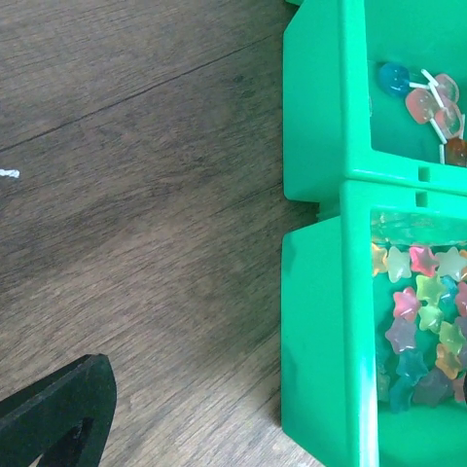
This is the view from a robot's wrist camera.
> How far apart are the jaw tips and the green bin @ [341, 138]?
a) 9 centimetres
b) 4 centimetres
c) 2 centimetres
a) 9 centimetres
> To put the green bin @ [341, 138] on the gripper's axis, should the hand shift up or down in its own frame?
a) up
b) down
a) up
